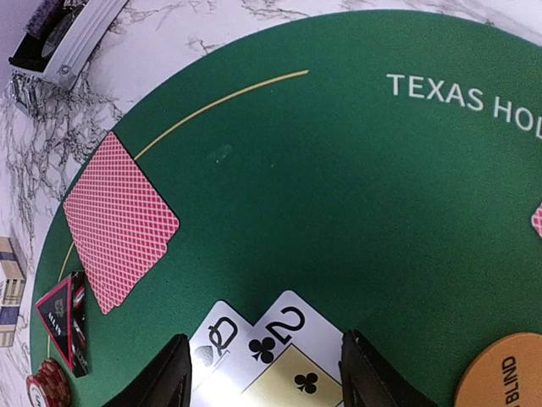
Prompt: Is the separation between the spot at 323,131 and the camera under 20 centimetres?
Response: yes

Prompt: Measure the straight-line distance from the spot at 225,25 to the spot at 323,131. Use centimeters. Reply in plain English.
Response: In the real scene, the spot at 225,25 and the spot at 323,131 are separated by 9.8 centimetres, point to point.

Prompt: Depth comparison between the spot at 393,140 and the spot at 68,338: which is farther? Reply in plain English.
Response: Between the spot at 393,140 and the spot at 68,338, the object deeper in the scene is the spot at 68,338.

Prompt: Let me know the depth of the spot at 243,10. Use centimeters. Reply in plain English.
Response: The photo places the spot at 243,10 at a depth of 15.0 centimetres.

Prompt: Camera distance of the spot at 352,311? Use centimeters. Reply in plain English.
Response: From the viewpoint of this photo, the spot at 352,311 is 9.8 centimetres away.

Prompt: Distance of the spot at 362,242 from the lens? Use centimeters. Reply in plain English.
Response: Relative to the camera, the spot at 362,242 sits at a depth of 10.2 centimetres.

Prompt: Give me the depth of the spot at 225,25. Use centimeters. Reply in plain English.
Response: The estimated depth of the spot at 225,25 from the camera is 15.2 centimetres.

